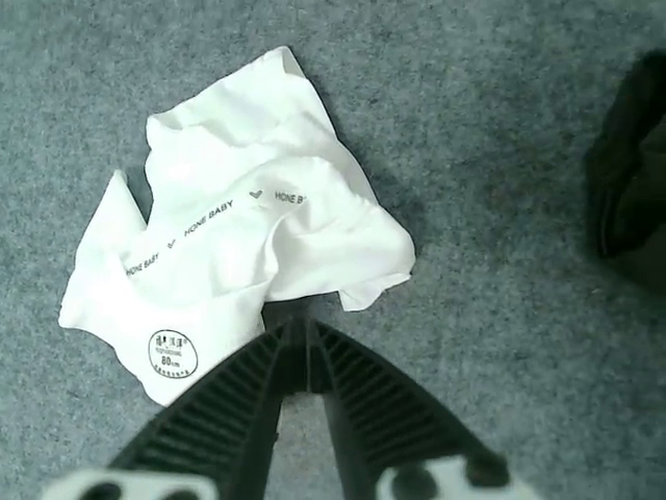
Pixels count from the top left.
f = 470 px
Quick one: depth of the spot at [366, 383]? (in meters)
0.104 meters
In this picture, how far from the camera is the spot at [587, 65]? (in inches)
9.6 inches
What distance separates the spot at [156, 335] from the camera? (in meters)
0.213 meters
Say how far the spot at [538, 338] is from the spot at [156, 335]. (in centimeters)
19.1 centimeters
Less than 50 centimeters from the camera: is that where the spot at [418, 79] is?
Yes
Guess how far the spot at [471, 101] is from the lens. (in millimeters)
252 millimeters
